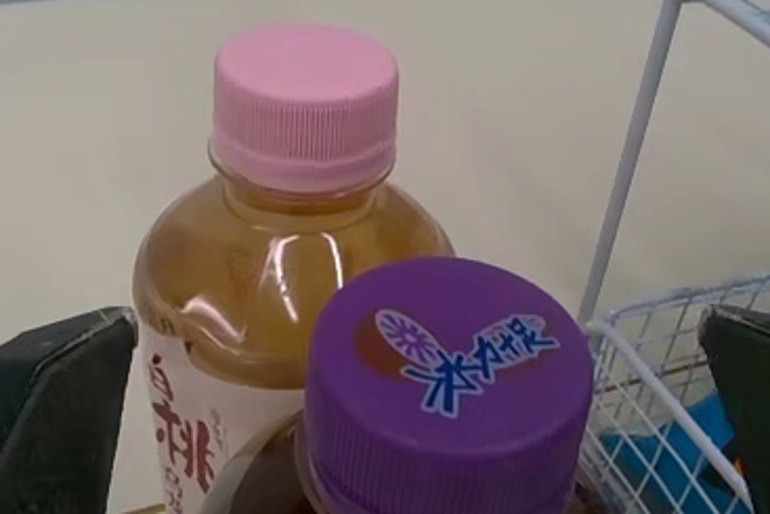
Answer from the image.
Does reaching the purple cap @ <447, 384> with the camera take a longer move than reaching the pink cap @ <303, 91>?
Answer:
no
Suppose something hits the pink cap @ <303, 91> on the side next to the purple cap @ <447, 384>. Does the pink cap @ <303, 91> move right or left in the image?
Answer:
left
